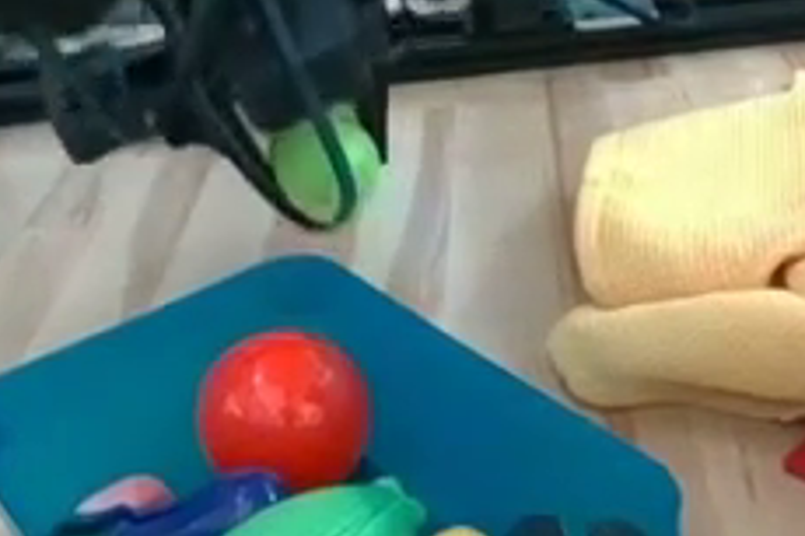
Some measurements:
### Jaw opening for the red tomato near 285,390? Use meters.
roughly 0.050m

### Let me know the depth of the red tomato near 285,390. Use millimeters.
About 331mm from the camera.

